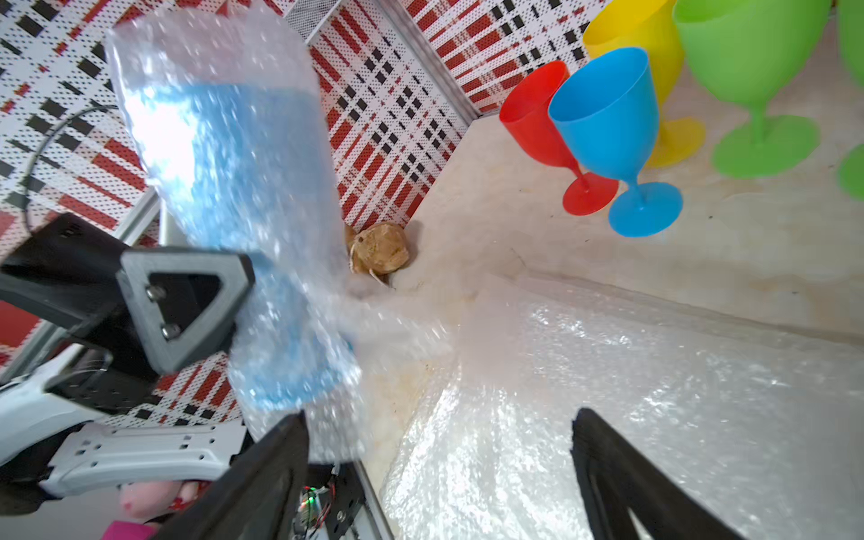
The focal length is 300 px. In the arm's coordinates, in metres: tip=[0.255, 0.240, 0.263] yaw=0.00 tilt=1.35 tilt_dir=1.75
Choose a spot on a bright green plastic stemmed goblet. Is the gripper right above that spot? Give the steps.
Bright green plastic stemmed goblet: pixel (748, 42)
Spot straight below the gripper: below the image
Error right in the image ≈ 0.215 m
Error up in the image ≈ 0.227 m
Image right, in the arm's axes = (cos(yaw), sin(yaw)) = (cos(0.00), sin(0.00)) = (1.000, 0.000)
Image up, in the arm's axes = (-sin(yaw), cos(yaw)) = (0.000, 1.000)
Move = error right · image right + error up · image up = 0.215 · (1.000, 0.000) + 0.227 · (0.000, 1.000) = (0.215, 0.227) m
Goal = tip + move = (0.255, 0.240) + (0.215, 0.227) = (0.470, 0.467) m
Length of the move = √(0.215² + 0.227²) = 0.313 m
Lined up (within 0.02 m)? 0.313 ≥ 0.02, so no
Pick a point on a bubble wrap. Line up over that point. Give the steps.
Bubble wrap: pixel (733, 398)
Spot straight below the gripper: below the image
Error right in the image ≈ 0.099 m
Error up in the image ≈ 0.069 m
Image right, in the arm's axes = (cos(yaw), sin(yaw)) = (cos(0.00), sin(0.00)) = (1.000, 0.000)
Image up, in the arm's axes = (-sin(yaw), cos(yaw)) = (0.000, 1.000)
Move = error right · image right + error up · image up = 0.099 · (1.000, 0.000) + 0.069 · (0.000, 1.000) = (0.099, 0.069) m
Goal = tip + move = (0.255, 0.240) + (0.099, 0.069) = (0.354, 0.309) m
Length of the move = √(0.099² + 0.069²) = 0.121 m
Lined up already (within 0.02 m)? 0.121 ≥ 0.02, so no
